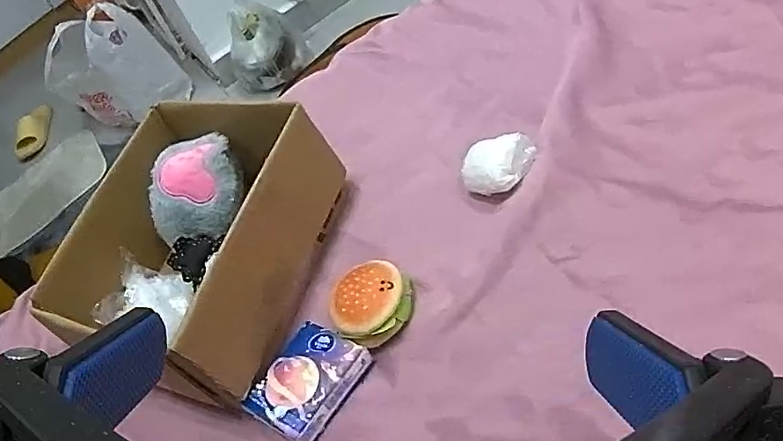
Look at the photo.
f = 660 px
**I need the white soft wad at the cardboard box at (x=285, y=227). Do I move it left or right in the picture?**
left

**Relative to the white soft wad, which way is the burger toy in the photo: right or left?**
left

**With the gripper fingers opening to 100mm, is the burger toy narrow enough to fit between them? True or false?**
true

**Camera directions only: what left/right, up/down and forward/back move takes the burger toy at (x=370, y=299) to the tissue pack at (x=307, y=383)? Use millimetres.**
38mm to the left, 48mm down, 18mm back

